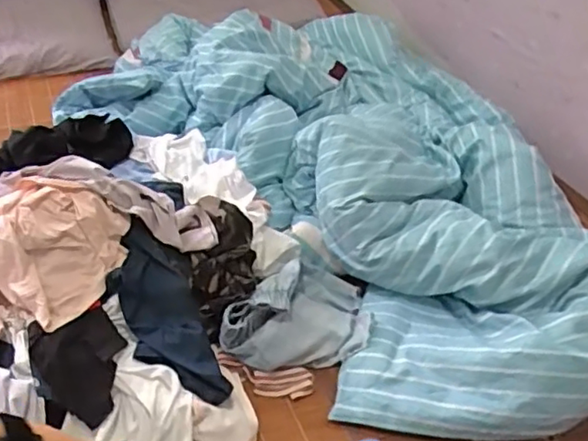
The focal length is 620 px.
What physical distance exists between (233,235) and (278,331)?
0.185 meters

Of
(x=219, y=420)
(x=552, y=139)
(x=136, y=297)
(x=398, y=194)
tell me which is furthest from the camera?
(x=552, y=139)

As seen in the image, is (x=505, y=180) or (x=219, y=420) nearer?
(x=219, y=420)

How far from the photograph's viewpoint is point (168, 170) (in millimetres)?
1284

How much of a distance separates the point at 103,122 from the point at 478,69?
3.234ft

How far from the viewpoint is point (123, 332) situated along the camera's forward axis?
1001mm

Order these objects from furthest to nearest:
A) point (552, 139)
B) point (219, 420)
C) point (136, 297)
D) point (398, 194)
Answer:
point (552, 139), point (398, 194), point (136, 297), point (219, 420)

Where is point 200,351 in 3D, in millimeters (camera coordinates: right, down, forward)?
(-153, 215, 1000)

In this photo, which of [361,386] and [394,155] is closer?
[361,386]

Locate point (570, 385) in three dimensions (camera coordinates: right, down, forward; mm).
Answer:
(399, 243, 987)

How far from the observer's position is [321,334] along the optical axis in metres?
1.103

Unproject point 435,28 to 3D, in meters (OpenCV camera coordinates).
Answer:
(0.384, -0.530, 1.796)

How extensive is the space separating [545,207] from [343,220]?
37.4 cm

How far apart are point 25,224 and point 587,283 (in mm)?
921

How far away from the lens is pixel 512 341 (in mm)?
1036

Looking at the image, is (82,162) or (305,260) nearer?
(82,162)

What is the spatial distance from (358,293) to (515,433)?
351 millimetres

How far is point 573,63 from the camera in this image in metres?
1.474

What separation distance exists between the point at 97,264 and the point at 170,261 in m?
0.132

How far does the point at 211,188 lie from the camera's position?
1259 millimetres

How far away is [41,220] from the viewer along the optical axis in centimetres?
101.4

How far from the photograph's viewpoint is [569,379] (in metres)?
0.985

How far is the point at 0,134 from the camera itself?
165.1 centimetres
